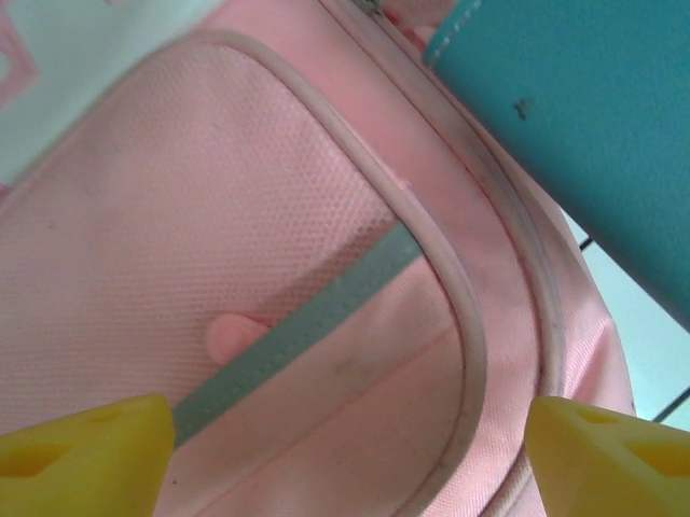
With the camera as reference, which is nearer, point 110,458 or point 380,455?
point 110,458

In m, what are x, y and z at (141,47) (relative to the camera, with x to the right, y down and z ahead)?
(-0.064, -0.068, 0.135)

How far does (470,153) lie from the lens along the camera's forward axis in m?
0.124

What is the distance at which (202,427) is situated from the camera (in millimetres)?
114

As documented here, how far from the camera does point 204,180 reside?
11.8 centimetres

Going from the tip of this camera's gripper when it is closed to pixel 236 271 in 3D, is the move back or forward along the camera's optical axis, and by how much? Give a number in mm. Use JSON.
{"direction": "forward", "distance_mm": 21}

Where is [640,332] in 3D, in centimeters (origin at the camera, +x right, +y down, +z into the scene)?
(17.5, 4.2, 24.8)

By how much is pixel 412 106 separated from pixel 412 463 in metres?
0.099

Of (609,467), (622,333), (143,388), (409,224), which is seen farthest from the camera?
(622,333)

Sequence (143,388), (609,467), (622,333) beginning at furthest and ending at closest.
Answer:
(622,333) → (143,388) → (609,467)

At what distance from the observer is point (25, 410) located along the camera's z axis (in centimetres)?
13.1

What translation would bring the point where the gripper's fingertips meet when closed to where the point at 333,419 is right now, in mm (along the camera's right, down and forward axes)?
(-4, 6, 14)

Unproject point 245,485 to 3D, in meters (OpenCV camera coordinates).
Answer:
(-0.026, 0.060, 0.114)

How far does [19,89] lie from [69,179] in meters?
0.041

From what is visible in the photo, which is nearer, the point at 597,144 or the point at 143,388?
the point at 597,144

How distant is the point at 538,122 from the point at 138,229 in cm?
10.7

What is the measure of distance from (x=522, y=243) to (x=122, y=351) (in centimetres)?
11.9

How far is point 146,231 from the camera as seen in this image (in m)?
0.122

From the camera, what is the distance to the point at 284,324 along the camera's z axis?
0.108 meters

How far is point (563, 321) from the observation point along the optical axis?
0.120 metres

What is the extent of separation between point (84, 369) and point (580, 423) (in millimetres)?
130

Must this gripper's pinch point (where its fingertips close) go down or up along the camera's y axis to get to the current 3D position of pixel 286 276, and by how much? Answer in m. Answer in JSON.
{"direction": "up", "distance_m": 0.030}

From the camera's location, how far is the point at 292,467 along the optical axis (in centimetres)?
11.1

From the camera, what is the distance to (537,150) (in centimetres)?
8.7

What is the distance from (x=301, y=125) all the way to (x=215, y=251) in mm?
41

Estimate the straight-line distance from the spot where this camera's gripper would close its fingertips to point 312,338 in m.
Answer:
0.021

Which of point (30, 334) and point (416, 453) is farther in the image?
point (30, 334)
